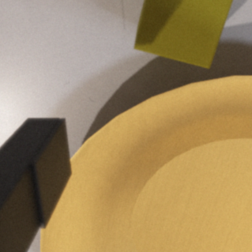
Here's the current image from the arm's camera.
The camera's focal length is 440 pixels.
The estimated depth of the plate @ x=212, y=193 from the camera is 0.217 metres.
The estimated depth of the cube @ x=183, y=13 from the camera is 0.149 metres.
In the depth comparison of the spot at pixel x=188, y=14 and the spot at pixel x=135, y=188, the closer one is the spot at pixel x=188, y=14.
In the depth comparison of the spot at pixel x=172, y=65 and the spot at pixel x=123, y=207, the closer one is the spot at pixel x=172, y=65.
The camera depth at the spot at pixel x=137, y=232 is 0.233 metres.
A string stretched from the cube @ x=183, y=13 to the plate @ x=212, y=193 would measure 0.102 metres.
The depth of the spot at pixel x=101, y=199 is 0.213 metres.
